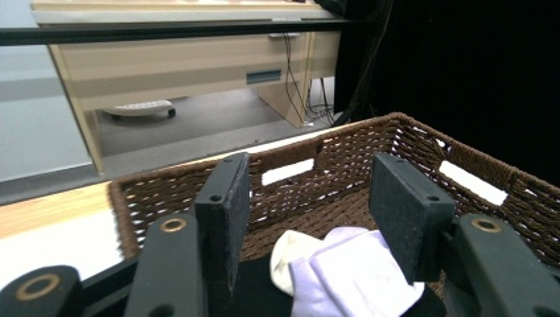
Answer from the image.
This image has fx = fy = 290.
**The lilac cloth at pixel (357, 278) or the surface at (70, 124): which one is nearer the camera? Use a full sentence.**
In the depth comparison of the lilac cloth at pixel (357, 278) and the surface at (70, 124), the closer one is the lilac cloth at pixel (357, 278).

